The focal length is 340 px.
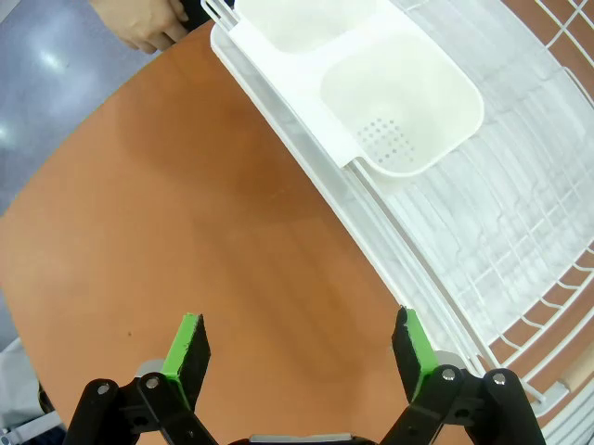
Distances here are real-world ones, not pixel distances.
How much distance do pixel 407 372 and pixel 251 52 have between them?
0.583ft

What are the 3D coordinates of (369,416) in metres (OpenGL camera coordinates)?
(0.069, -0.177, -0.276)

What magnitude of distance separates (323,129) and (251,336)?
0.208 m

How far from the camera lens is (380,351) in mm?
283

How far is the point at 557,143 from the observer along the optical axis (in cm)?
27.9

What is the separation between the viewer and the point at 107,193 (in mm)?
333

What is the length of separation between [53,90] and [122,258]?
5.085 ft

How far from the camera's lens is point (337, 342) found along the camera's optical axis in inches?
11.35

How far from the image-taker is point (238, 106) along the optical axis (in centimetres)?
32.4

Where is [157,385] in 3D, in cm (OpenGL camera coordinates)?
(-4.2, -4.7, -8.8)

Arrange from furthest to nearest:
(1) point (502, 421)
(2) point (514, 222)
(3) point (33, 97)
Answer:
(3) point (33, 97) > (2) point (514, 222) > (1) point (502, 421)

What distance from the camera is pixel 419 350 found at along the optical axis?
106mm

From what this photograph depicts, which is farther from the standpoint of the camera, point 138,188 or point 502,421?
point 138,188

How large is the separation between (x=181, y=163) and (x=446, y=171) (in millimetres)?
261

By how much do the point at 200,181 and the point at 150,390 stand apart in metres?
0.259

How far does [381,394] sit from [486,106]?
304 mm

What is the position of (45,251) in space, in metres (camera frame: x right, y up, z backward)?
(-0.314, -0.030, -0.338)

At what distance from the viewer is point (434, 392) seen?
84mm

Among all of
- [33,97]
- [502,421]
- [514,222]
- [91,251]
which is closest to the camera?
[502,421]

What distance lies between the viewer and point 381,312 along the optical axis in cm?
28.7

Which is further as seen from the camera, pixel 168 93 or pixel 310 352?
pixel 168 93

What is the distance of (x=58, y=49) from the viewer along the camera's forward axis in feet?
4.202

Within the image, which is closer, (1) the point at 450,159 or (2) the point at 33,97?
(1) the point at 450,159
